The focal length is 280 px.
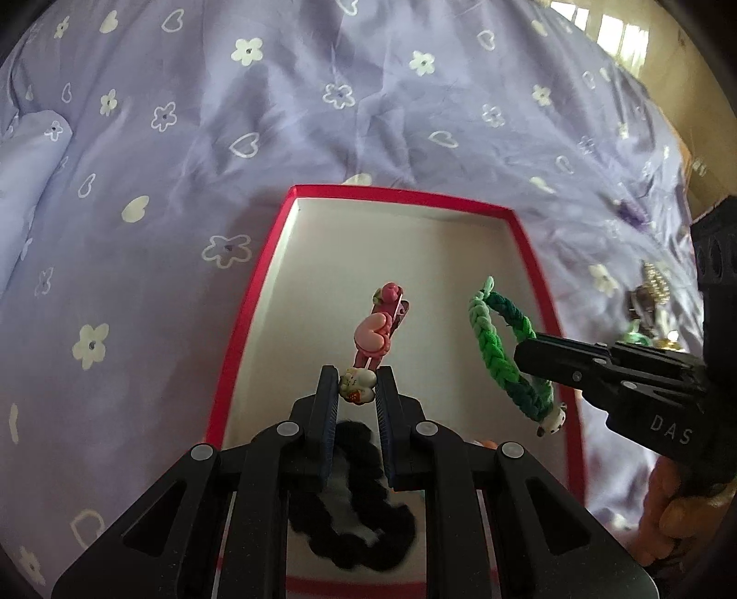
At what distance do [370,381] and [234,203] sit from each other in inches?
8.57

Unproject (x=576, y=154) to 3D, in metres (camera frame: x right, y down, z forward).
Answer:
(0.418, -0.283, 0.361)

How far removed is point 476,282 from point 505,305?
7.8 cm

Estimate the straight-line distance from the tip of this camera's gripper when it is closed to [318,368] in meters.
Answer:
0.05

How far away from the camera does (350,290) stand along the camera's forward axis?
0.21m

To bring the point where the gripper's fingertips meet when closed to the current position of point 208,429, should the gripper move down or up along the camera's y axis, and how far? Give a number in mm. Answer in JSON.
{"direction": "down", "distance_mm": 30}

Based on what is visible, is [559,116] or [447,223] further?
[559,116]

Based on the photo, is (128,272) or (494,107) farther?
(494,107)

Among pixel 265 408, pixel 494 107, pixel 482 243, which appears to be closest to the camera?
pixel 265 408

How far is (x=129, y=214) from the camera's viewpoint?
221 millimetres

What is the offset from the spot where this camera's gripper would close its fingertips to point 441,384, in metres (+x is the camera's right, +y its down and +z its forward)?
(0.054, 0.016, 0.037)

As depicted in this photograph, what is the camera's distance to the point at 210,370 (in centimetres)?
15.8

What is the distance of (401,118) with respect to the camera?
0.32m

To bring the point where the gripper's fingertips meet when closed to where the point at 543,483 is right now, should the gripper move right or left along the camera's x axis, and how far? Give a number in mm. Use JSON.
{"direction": "right", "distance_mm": 48}

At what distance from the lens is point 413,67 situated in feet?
0.96

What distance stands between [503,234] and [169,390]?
30.3 centimetres

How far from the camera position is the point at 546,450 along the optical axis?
0.14 m

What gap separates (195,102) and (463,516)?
1.413 feet

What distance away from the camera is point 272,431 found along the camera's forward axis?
0.08m

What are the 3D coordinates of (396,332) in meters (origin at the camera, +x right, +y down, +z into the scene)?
(0.027, 0.020, 0.188)

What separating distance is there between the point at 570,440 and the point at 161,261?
33.1 centimetres

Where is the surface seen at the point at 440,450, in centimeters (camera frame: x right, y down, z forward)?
(2.3, 4.0, 6.8)

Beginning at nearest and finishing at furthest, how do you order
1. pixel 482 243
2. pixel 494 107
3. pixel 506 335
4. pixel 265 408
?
1. pixel 265 408
2. pixel 506 335
3. pixel 482 243
4. pixel 494 107

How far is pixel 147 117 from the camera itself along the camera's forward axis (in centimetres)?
24.4

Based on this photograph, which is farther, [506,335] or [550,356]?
[506,335]

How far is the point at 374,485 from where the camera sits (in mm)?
121

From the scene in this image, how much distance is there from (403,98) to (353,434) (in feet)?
1.32
